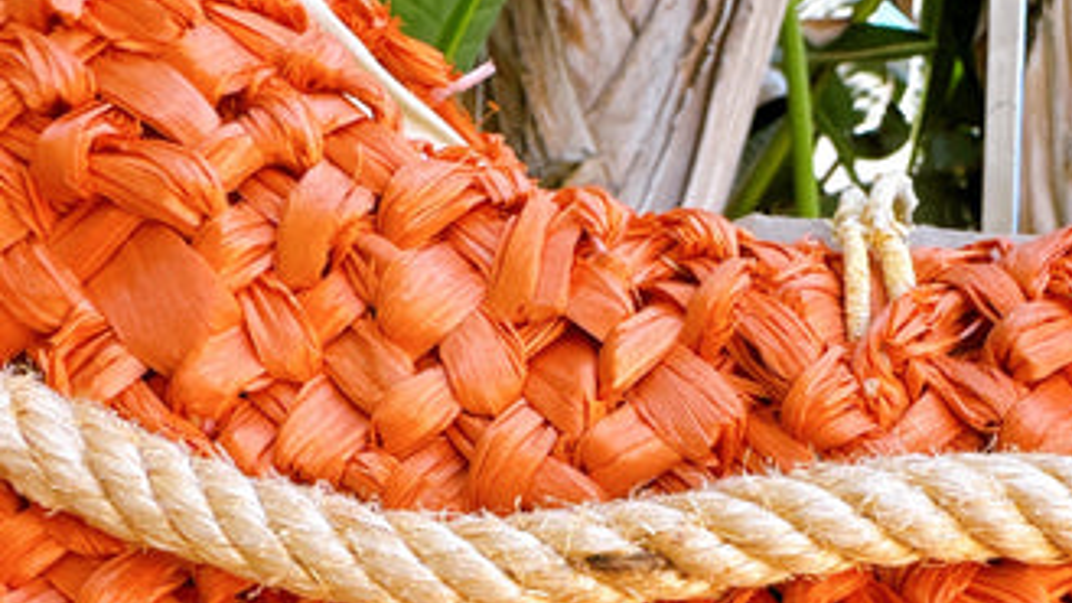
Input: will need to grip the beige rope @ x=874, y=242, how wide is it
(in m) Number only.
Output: 0.016
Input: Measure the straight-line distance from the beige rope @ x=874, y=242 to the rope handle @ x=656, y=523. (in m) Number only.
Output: 0.081
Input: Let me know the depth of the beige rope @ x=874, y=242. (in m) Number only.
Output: 0.561
